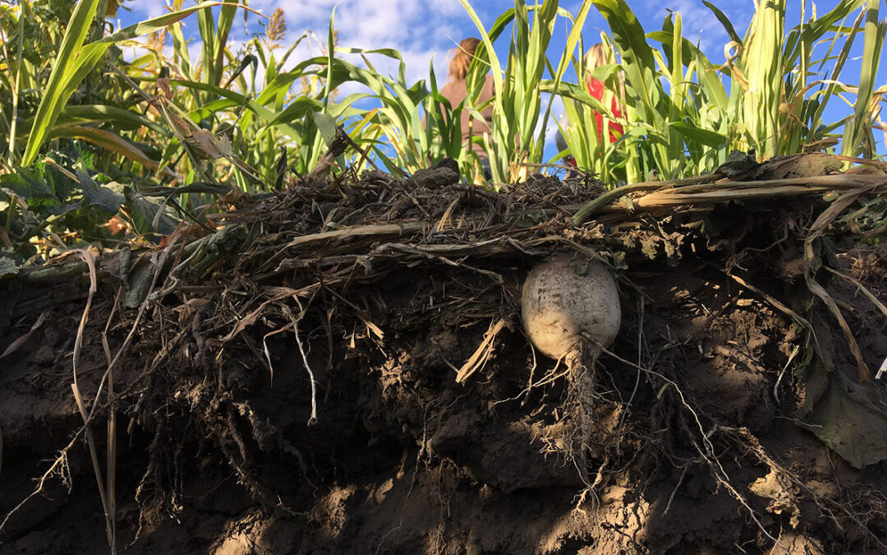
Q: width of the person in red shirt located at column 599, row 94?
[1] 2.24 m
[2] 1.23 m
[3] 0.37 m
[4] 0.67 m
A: 3
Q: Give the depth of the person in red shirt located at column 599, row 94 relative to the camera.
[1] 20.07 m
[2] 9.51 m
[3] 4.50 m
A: 3
